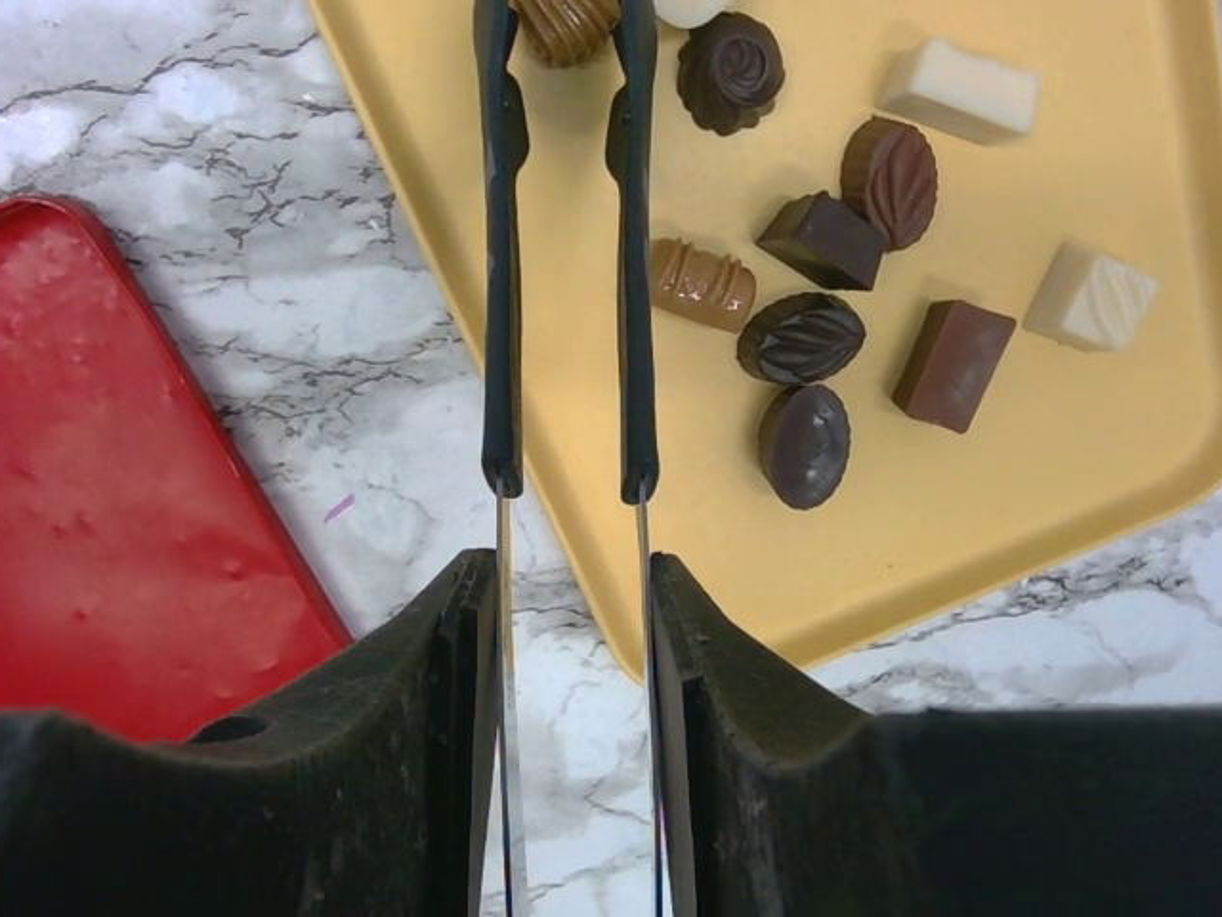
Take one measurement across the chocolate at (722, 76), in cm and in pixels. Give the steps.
Real span: about 2.7 cm
Edge pixels: (683, 97), (780, 48)
Span in pixels = sqrt((780 - 683)^2 + (97 - 48)^2) = 109 px
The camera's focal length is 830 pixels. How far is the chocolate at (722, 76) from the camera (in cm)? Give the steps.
Depth = focal length * real span / span in pixels = 830 * 2.7 / 109 = 20.6 cm
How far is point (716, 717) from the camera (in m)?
0.07
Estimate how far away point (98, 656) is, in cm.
25.5
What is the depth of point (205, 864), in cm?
4.5
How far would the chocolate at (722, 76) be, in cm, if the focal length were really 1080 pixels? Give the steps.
Depth = focal length * real span / span in pixels = 1080 * 2.7 / 109 = 26.8 cm
